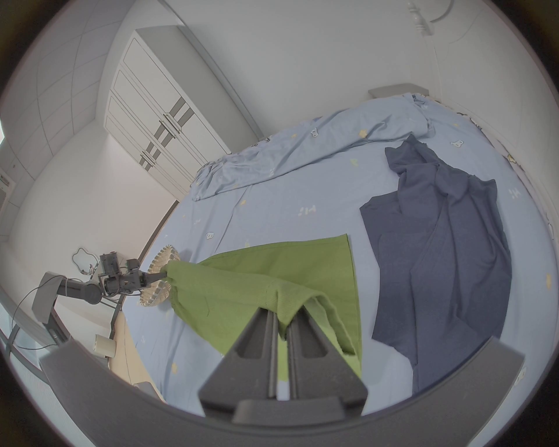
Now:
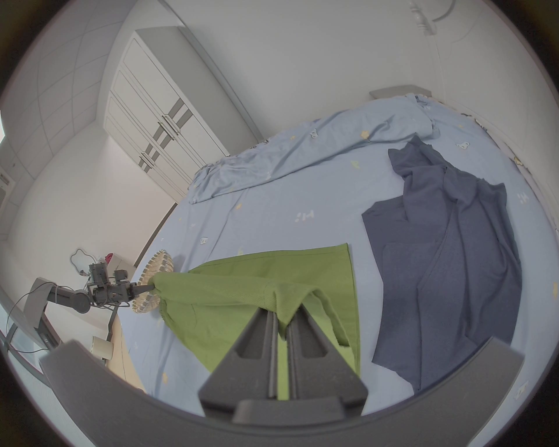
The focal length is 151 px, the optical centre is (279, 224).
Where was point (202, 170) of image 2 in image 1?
[204, 168]
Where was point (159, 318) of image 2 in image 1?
[168, 310]
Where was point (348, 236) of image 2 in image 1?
[347, 227]
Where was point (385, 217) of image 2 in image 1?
[381, 210]
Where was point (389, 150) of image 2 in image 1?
[386, 149]
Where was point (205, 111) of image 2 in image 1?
[207, 109]
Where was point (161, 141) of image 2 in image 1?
[162, 140]
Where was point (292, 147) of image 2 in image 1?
[294, 145]
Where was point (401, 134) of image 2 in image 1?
[398, 133]
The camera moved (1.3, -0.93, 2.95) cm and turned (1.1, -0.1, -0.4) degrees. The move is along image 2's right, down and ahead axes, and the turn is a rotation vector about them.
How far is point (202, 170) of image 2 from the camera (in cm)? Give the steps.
In image 1: (204, 168)
Lens distortion: too large to triangulate
Estimated depth ≈ 106.1 cm
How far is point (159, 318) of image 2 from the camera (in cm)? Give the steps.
In image 1: (168, 310)
Lens distortion: too large to triangulate
Estimated depth ≈ 39.6 cm
